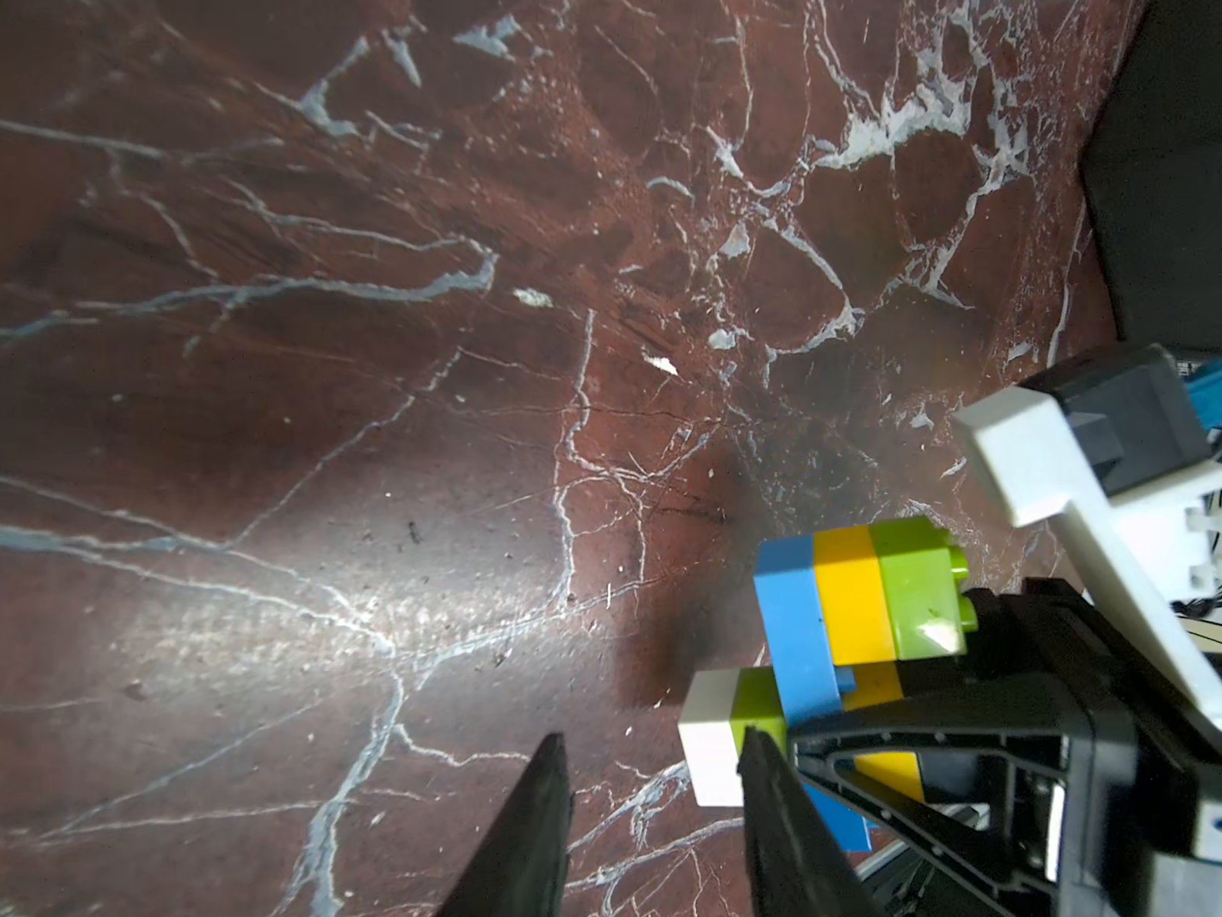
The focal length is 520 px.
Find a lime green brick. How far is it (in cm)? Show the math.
Location: (926, 569)
Endpoints: (885, 595), (966, 577)
Apparent span = √((966 - 885)² + (595 - 577)²) = 83 px
Real span ≈ 2.7 cm
Depth = focal length × real span / apparent span = 520 × 2.7 / 83 = 16.9 cm
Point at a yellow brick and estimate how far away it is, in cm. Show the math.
Location: (849, 576)
Endpoints: (821, 602), (883, 591)
Apparent span = √((883 - 821)² + (602 - 591)²) = 63 px
Real span ≈ 2.0 cm
Depth = focal length × real span / apparent span = 520 × 2.0 / 63 = 16.5 cm
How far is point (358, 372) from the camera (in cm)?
12.5
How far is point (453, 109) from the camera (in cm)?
12.4
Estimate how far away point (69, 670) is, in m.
0.108
